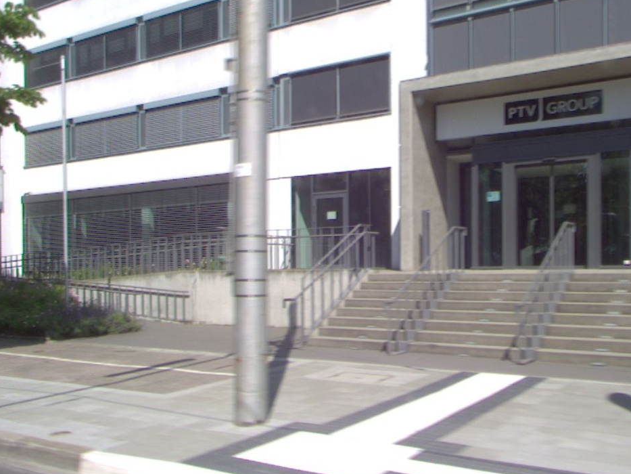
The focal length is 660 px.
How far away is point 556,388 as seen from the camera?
7549mm

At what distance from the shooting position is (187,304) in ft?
56.6

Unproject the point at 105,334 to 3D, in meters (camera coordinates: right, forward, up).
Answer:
(-4.57, 14.79, -2.05)

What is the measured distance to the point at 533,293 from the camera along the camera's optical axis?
980 cm

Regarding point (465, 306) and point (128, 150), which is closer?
point (465, 306)

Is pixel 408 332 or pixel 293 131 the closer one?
pixel 408 332

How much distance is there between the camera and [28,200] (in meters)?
28.4

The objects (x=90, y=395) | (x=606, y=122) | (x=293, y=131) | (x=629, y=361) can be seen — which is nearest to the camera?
(x=90, y=395)

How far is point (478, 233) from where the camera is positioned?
1546 centimetres

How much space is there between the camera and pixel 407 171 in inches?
608

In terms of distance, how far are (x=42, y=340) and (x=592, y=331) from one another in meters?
10.7

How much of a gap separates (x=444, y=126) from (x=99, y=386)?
10639 mm

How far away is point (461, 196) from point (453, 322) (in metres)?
8.04

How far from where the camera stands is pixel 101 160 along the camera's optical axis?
26089 millimetres

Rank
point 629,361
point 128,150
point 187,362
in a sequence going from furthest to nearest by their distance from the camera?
point 128,150 > point 187,362 > point 629,361

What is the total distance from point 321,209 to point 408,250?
288 inches

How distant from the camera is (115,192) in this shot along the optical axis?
25203 mm

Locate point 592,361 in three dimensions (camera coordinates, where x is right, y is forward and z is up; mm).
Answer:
(3943, 9130, -1705)

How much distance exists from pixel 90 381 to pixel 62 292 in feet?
27.7

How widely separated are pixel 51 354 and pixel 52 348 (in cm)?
90

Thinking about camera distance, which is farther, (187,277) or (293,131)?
(293,131)

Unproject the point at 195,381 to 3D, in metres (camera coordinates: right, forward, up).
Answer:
(-1.56, 8.73, -1.82)

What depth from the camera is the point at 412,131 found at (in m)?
15.4
